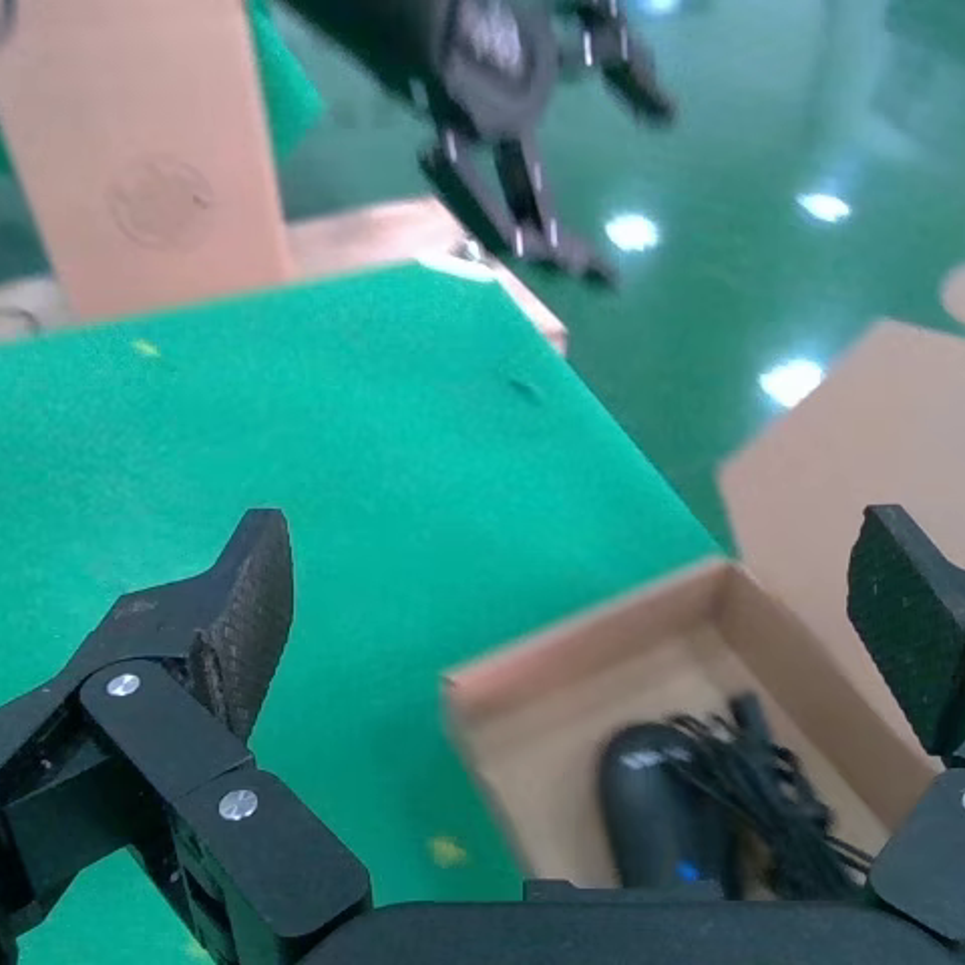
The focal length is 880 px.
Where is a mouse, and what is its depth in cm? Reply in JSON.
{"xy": [662, 805], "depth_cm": 40.4}
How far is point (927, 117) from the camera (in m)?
2.91
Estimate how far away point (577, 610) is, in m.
0.54
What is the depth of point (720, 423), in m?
1.73
